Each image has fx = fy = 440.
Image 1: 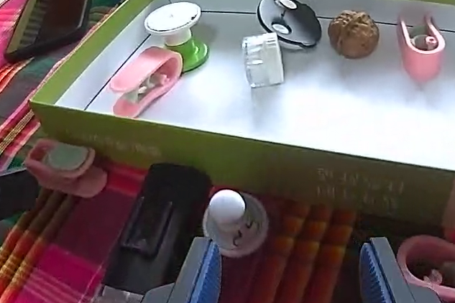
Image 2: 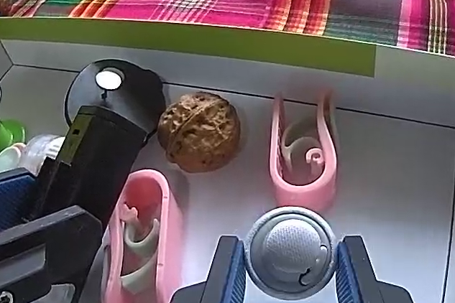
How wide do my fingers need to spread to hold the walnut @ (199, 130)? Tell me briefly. It measures about 29 millimetres.
